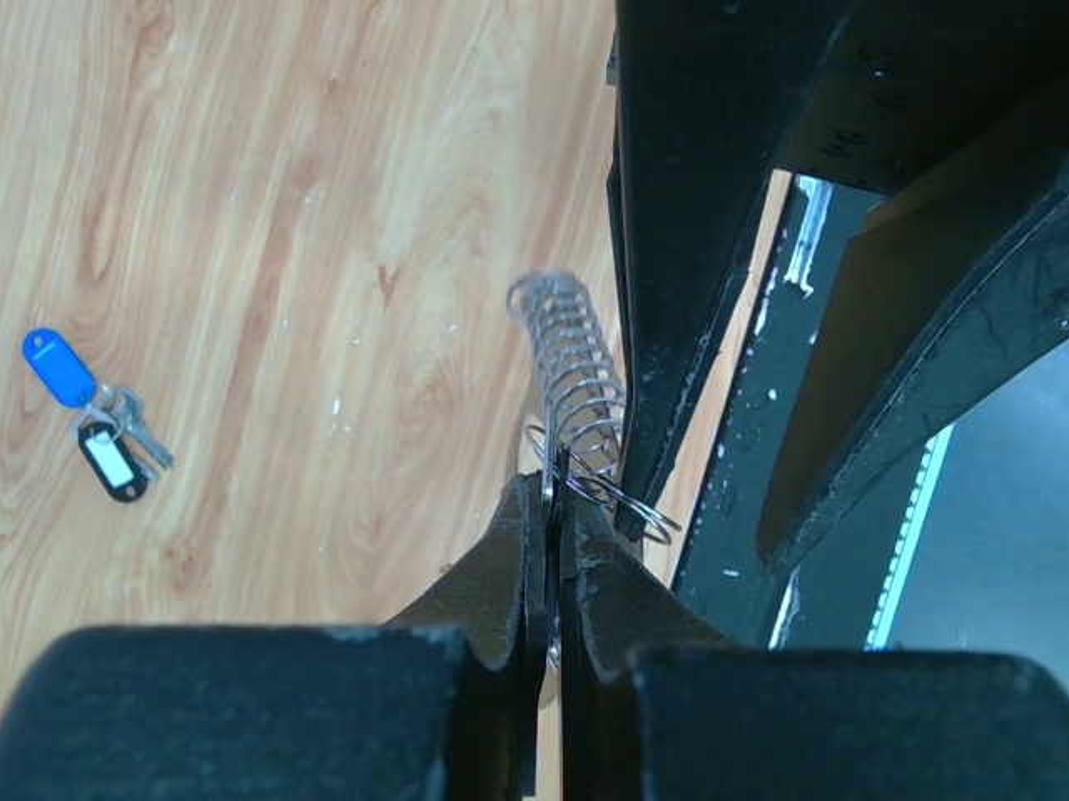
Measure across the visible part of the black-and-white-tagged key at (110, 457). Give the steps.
Actual size ≈ 4.8 cm
Opposite edges: (88, 423), (136, 497)
Size in pixels = √((136 − 88)² + (497 − 423)²) = 88 px
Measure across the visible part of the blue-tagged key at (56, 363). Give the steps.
Actual size ≈ 5.0 cm
Opposite edges: (30, 331), (87, 403)
Size in pixels = √((87 − 30)² + (403 − 331)²) = 92 px
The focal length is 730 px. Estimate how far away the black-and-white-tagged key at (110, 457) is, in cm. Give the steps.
Depth = focal length × actual size ÷ size in pixels = 730 × 4.8 ÷ 88 = 39.8 cm
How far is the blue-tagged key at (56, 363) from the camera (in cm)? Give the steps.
Depth = focal length × actual size ÷ size in pixels = 730 × 5.0 ÷ 92 = 39.7 cm
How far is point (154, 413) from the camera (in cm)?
40.0
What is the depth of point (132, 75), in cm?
39.0
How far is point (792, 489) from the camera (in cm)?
13.8
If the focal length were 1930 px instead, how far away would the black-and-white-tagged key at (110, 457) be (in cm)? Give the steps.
Depth = focal length × actual size ÷ size in pixels = 1930 × 4.8 ÷ 88 = 105.3 cm
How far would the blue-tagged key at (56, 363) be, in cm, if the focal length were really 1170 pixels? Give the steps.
Depth = focal length × actual size ÷ size in pixels = 1170 × 5.0 ÷ 92 = 63.6 cm
